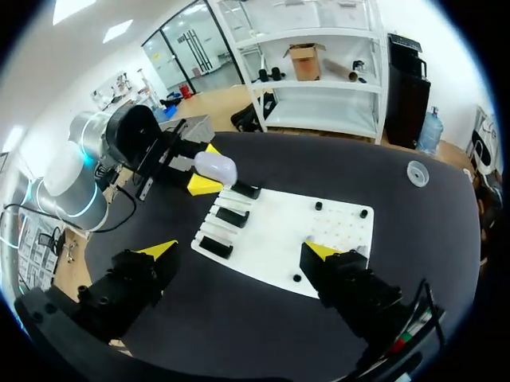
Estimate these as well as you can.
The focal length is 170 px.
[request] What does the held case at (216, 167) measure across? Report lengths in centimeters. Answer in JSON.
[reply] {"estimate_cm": 2.9}
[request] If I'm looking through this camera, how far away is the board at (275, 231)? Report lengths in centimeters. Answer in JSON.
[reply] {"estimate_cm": 26.4}
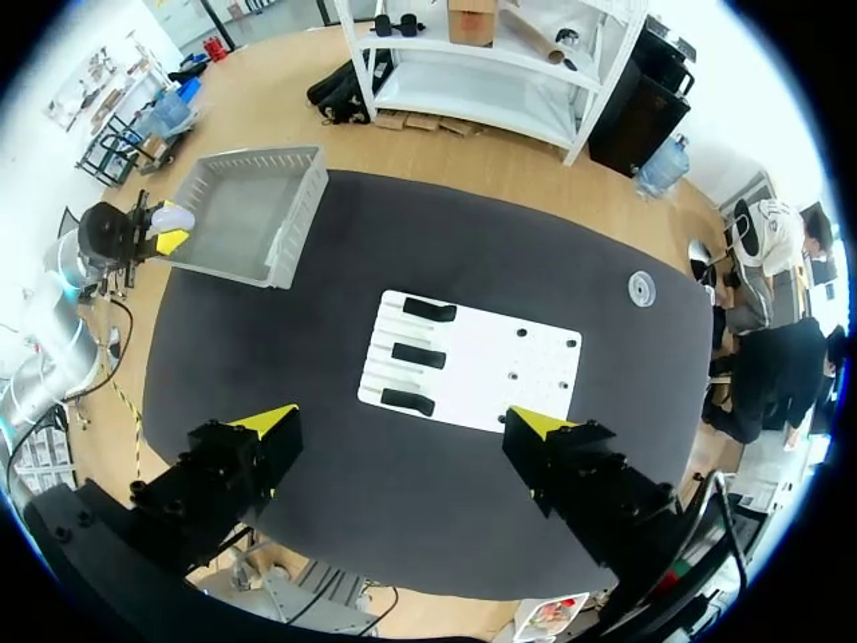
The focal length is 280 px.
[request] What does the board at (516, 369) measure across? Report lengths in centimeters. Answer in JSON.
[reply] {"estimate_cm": 15.9}
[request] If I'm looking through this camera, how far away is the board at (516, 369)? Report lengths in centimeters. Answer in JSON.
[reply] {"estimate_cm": 36.3}
